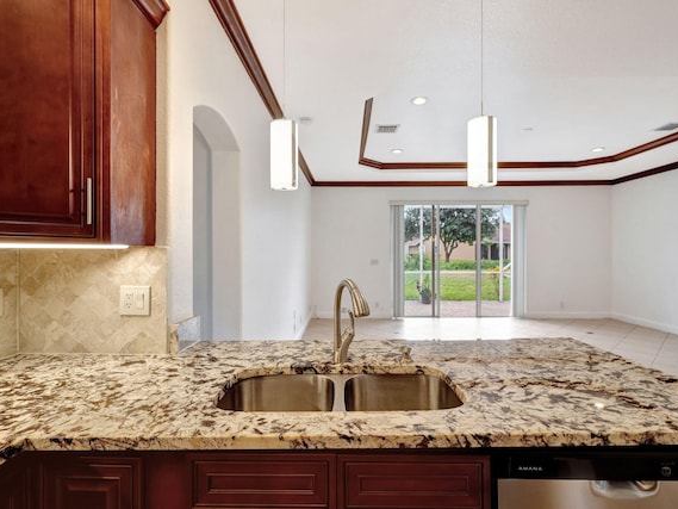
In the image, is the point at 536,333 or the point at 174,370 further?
the point at 536,333

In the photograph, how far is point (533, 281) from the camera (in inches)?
287

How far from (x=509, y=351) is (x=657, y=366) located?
3977mm

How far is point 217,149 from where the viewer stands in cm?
248

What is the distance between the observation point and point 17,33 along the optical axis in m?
1.09

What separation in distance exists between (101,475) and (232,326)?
5.25ft

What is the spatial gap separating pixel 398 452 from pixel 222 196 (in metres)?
2.01

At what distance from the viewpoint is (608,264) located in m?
7.25

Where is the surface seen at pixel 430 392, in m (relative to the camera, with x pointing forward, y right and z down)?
(1.38, 0.33, 0.49)

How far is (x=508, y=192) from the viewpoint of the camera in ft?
24.1

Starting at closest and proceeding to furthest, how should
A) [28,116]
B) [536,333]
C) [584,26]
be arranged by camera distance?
[28,116], [584,26], [536,333]

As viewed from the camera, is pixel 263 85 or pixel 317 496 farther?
pixel 263 85

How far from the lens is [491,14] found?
7.15 ft

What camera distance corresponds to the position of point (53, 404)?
3.39 ft

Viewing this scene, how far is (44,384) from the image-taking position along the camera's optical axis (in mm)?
1197

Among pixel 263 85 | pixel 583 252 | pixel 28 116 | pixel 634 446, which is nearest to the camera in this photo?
pixel 634 446

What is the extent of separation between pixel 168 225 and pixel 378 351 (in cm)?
100

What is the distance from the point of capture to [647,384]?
1187mm

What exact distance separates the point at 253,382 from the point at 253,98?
2.18 m

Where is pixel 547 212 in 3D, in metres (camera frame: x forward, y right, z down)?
(7.31, 3.95, -0.79)

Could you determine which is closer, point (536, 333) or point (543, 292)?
point (536, 333)

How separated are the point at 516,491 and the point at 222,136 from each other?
224cm

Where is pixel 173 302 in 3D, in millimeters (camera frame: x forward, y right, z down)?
(1604, -688, 198)
